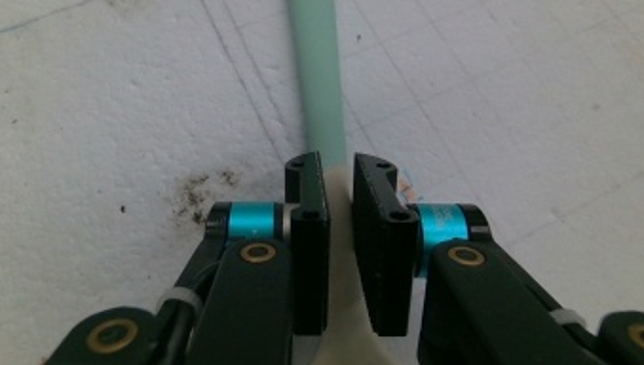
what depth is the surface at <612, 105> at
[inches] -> 5.2 in.
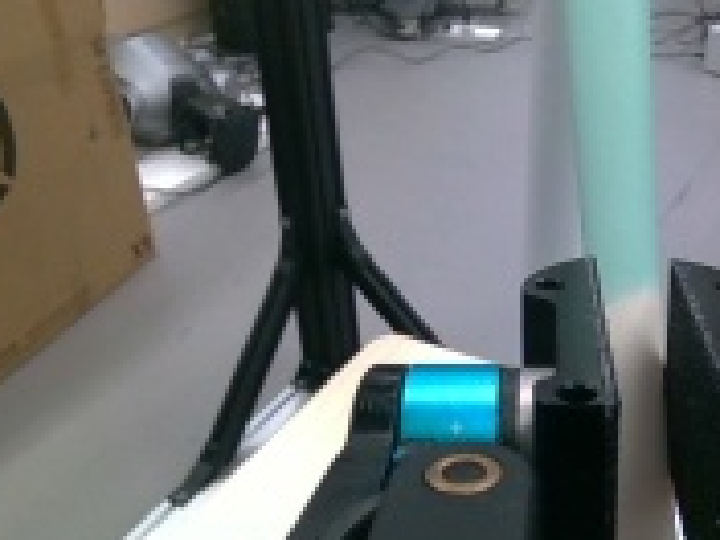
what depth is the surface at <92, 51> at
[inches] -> 73.0 in.
